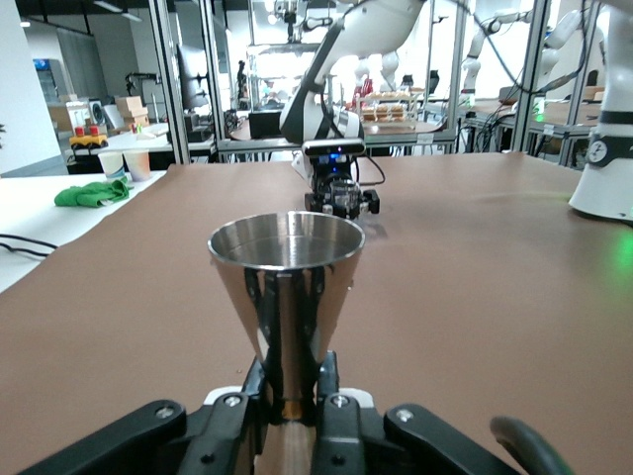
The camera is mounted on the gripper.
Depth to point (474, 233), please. 0.663 metres
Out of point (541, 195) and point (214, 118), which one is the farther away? Point (214, 118)
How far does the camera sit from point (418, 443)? 0.100 metres
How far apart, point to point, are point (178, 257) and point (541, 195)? 0.772 metres
